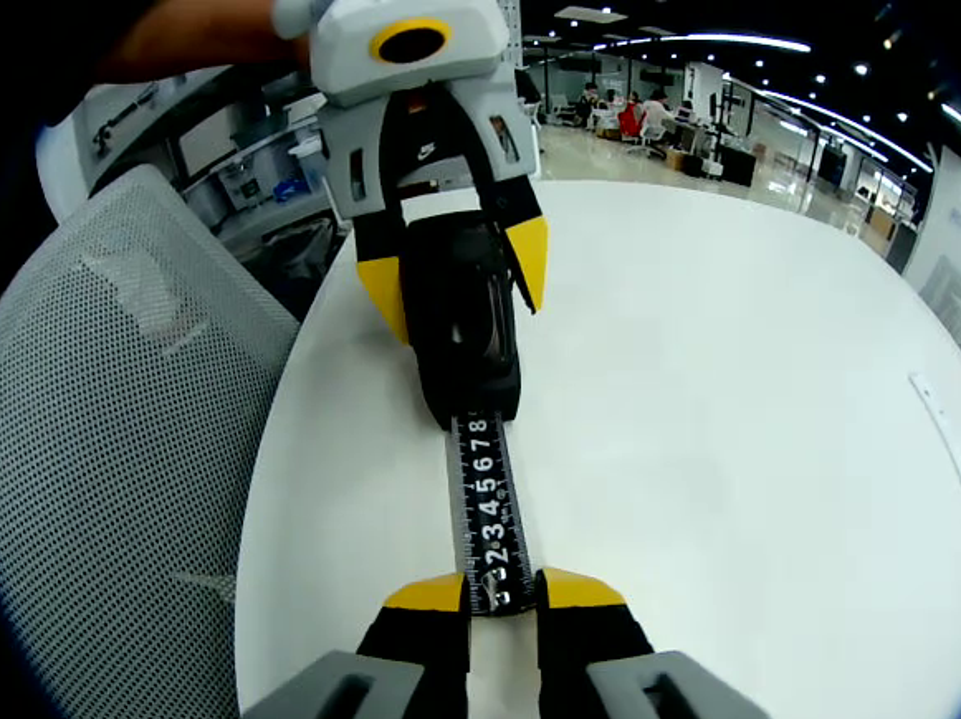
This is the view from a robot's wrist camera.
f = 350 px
**With the gripper opened to 4.6 centimetres, will the tape measure fit between the fingers? Format: JSON**
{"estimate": true}

**Along the viewing direction, how far away is the tape measure? I need it in cm. No need to be exact. Format: JSON**
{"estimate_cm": 12}

